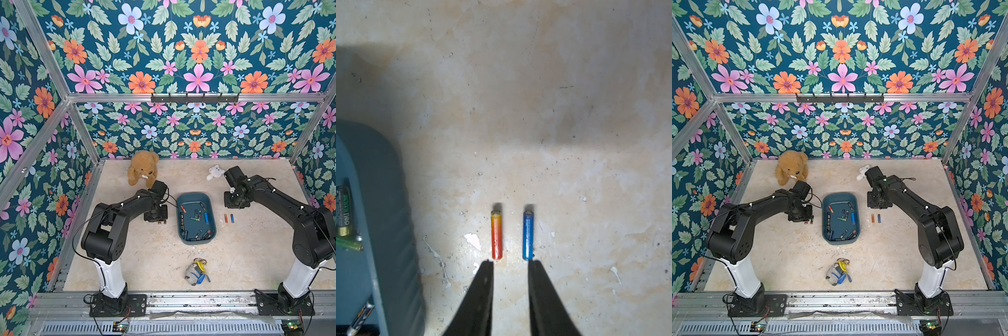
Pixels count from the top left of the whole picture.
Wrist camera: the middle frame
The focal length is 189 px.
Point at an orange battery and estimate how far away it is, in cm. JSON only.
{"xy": [497, 235], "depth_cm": 17.5}
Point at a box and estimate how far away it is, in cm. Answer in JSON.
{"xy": [385, 203], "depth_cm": 13.9}
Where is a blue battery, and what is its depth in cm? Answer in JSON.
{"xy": [528, 235], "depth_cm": 17.3}
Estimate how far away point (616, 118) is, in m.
0.17
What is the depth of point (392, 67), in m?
0.17
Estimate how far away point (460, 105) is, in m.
0.17
